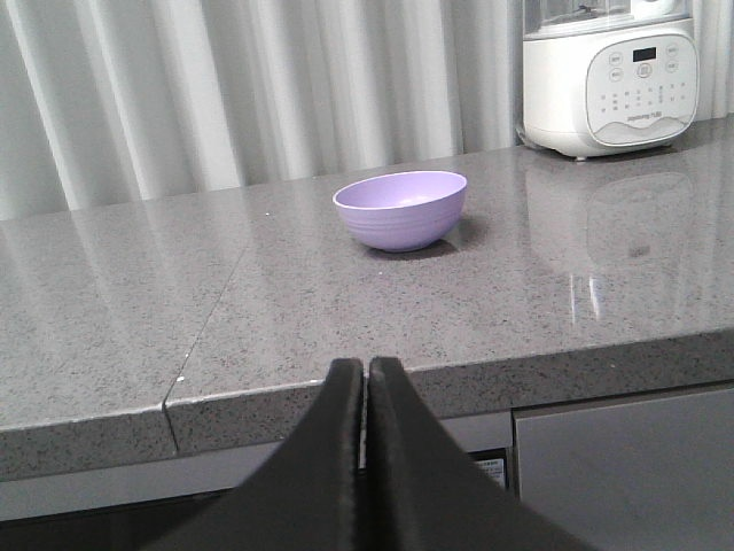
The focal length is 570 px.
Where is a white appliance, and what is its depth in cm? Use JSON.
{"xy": [610, 66], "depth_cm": 72.8}
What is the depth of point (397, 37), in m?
0.944
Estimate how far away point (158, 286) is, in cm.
58.4
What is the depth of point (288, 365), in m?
0.398
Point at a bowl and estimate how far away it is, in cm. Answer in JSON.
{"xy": [396, 212], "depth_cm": 51.7}
